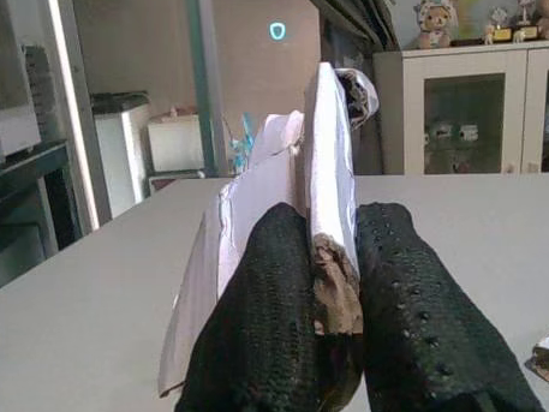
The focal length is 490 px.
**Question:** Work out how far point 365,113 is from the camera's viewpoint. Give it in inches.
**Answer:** 5.6 in

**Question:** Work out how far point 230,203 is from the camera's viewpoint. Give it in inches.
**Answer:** 5.1 in

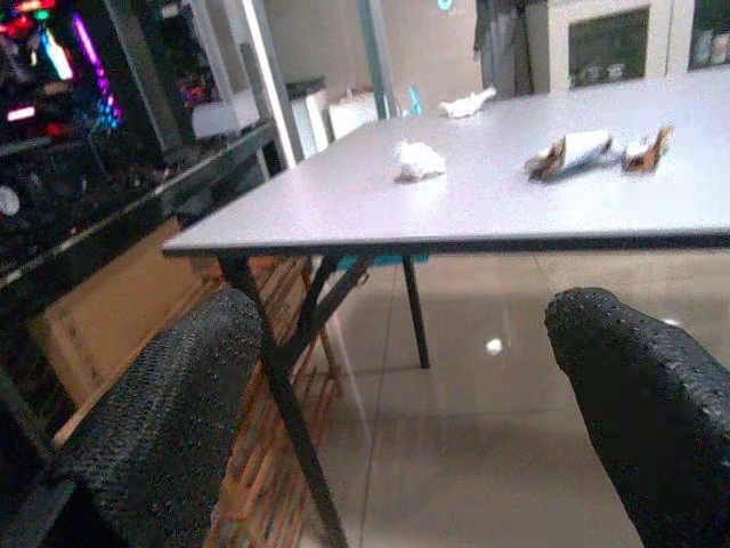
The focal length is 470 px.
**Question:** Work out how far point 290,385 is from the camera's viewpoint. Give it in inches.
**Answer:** 27.7 in

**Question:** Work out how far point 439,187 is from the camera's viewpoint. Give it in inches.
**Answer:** 22.1 in

